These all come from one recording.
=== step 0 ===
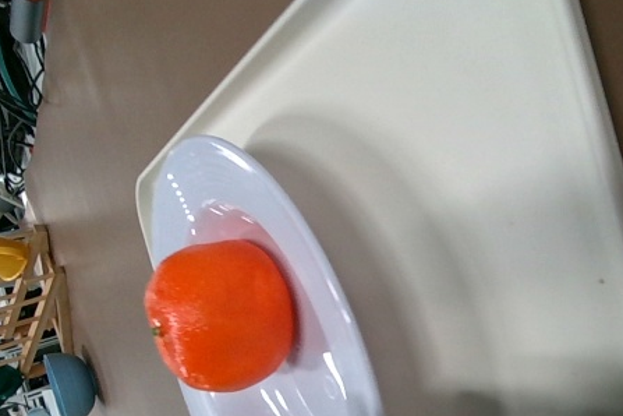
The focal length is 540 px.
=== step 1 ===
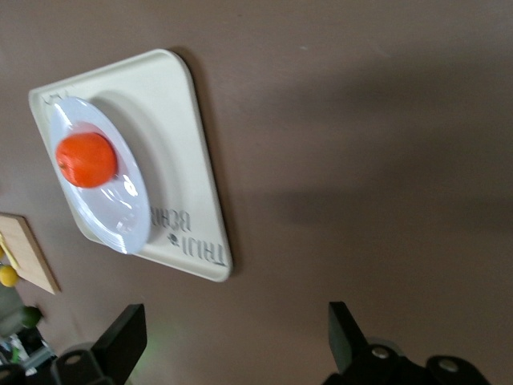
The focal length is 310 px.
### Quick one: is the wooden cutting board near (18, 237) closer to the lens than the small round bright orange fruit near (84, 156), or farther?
farther

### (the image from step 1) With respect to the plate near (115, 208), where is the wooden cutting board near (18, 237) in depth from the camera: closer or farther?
farther

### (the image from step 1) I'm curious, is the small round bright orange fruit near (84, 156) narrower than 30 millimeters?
no

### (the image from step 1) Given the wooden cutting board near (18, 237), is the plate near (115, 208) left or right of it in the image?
right

